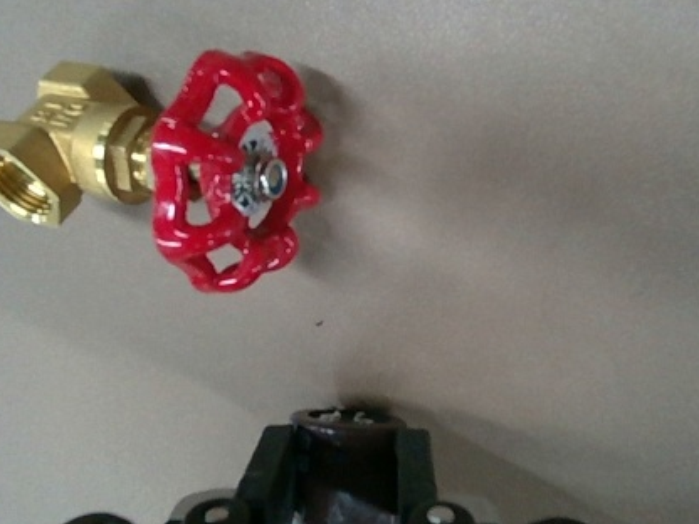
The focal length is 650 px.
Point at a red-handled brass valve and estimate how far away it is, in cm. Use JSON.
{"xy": [86, 138], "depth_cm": 14.1}
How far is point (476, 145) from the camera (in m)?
0.150
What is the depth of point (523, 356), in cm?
16.3
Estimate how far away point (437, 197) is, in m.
0.156
